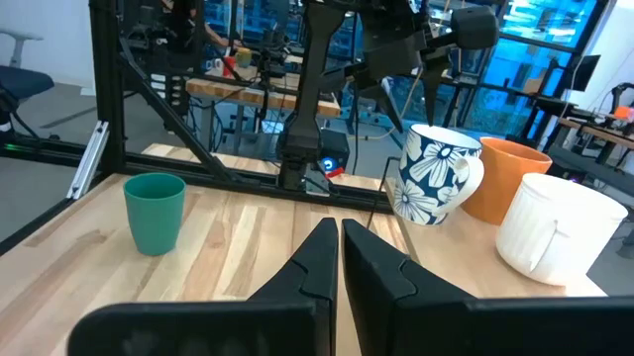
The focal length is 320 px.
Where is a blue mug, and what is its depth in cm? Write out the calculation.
Pixel: (441, 169)
Edges: (426, 224), (452, 131)
Span in the image = sqrt((452 - 426)^2 + (224 - 131)^2) = 97 px
Physical span: about 11.5 cm
Depth = focal length * physical span / span in the image = 320 * 11.5 / 97 = 37.9 cm
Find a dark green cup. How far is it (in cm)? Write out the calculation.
Pixel: (153, 189)
Edges: (154, 173), (154, 254)
Span in the image = 254 - 173 = 81 px
Physical span: about 11.7 cm
Depth = focal length * physical span / span in the image = 320 * 11.7 / 81 = 46.2 cm
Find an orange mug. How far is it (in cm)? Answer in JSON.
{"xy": [511, 159], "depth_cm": 38.5}
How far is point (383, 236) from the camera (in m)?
0.618
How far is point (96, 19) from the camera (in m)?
0.526
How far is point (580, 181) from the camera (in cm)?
302.5
